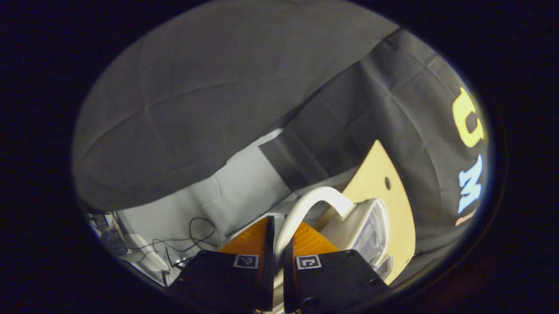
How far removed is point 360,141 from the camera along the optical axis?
0.802 m

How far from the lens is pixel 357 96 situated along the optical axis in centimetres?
67.4

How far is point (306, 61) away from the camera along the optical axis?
1.455ft

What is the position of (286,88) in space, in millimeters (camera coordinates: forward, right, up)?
(582, 32, 386)

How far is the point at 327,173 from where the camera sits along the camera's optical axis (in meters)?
1.111

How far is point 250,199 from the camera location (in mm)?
1059

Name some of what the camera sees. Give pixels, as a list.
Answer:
- white suitcase handle [305, 205]

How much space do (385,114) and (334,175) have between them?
0.659m

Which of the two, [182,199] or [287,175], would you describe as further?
[287,175]

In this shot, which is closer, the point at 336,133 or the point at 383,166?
the point at 383,166

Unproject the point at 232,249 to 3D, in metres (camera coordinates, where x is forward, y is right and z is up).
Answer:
(0.074, -0.033, -0.071)

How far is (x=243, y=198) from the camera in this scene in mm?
1037

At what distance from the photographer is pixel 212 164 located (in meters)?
0.807

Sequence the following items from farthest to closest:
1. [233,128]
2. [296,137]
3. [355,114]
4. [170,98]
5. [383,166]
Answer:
[296,137], [355,114], [233,128], [383,166], [170,98]

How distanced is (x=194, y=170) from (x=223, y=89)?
57.8 cm

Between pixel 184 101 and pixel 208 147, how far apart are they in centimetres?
34.7

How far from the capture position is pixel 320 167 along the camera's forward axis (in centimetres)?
114.5

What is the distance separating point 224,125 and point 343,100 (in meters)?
0.729
